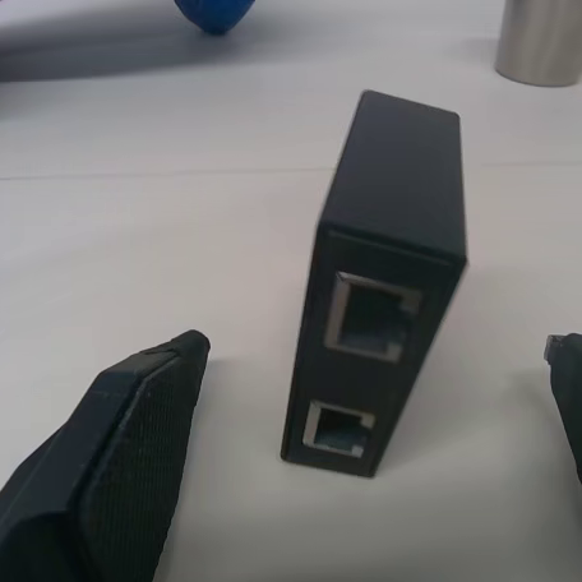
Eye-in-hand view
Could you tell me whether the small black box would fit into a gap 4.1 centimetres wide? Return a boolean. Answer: True
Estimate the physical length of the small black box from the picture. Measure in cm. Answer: Roughly 7.1 centimetres.
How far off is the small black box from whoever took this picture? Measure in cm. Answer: Roughly 6.9 centimetres.
